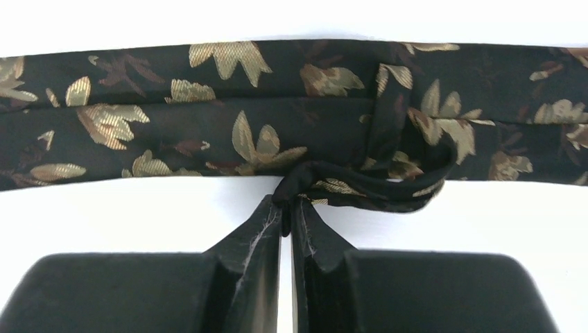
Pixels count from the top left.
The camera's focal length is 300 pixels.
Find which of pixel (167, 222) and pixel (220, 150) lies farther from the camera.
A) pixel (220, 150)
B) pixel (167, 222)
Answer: B
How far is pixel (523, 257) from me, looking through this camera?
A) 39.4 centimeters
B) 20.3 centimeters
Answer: B
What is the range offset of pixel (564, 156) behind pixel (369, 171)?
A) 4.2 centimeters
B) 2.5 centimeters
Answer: B
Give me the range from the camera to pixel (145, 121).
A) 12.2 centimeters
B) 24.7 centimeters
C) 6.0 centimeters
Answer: A
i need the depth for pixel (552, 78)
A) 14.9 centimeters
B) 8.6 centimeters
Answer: A
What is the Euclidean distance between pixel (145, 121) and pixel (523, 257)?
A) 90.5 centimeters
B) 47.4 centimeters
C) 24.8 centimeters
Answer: C
